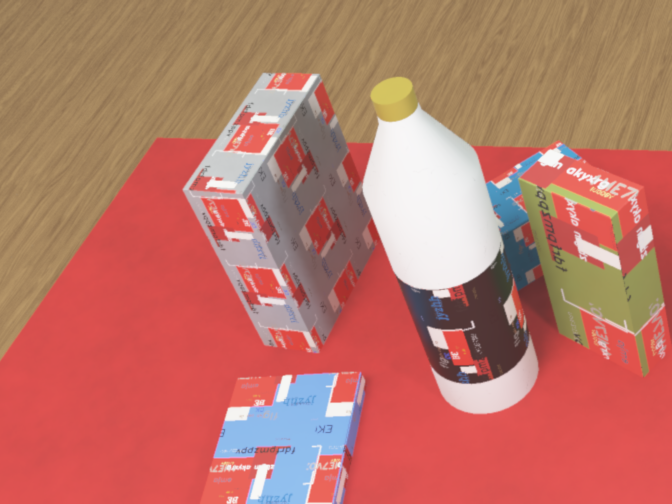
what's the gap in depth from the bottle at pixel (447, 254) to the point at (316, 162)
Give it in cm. 19.9
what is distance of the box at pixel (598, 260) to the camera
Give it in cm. 89.1
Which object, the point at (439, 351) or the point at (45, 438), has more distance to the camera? point at (45, 438)
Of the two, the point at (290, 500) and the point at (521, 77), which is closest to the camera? point at (290, 500)
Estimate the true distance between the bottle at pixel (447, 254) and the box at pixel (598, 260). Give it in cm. 12.2
